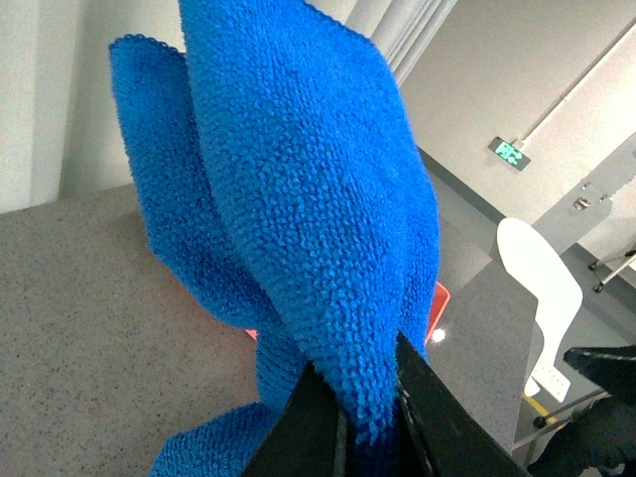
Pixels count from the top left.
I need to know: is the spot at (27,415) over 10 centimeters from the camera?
Yep.
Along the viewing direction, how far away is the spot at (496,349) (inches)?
29.9 inches.
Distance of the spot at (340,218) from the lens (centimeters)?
8.0 centimeters.
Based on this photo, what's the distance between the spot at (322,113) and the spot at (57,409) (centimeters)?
38.0 centimeters.
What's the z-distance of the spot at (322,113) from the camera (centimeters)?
9.4 centimeters.
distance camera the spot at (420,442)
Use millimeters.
63 millimeters.
